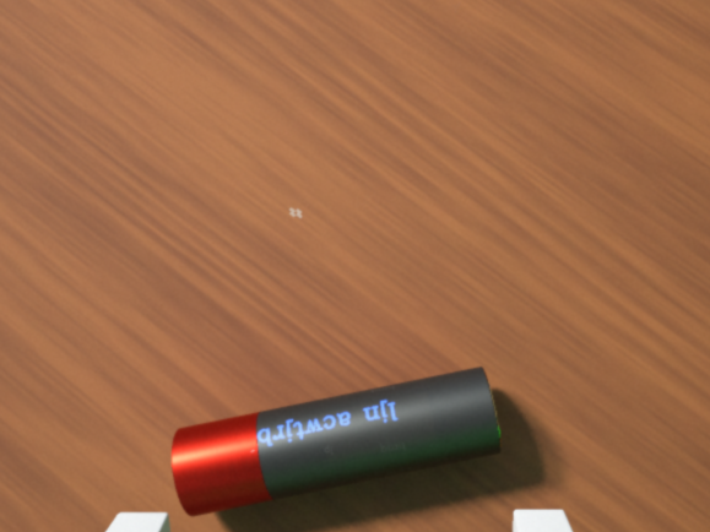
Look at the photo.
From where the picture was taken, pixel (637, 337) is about 175 millimetres away.
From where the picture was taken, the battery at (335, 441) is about 159 millimetres away.
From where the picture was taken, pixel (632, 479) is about 169 millimetres away.
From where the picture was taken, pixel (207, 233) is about 189 millimetres away.
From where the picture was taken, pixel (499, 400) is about 175 millimetres away.
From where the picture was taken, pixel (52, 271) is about 191 millimetres away.
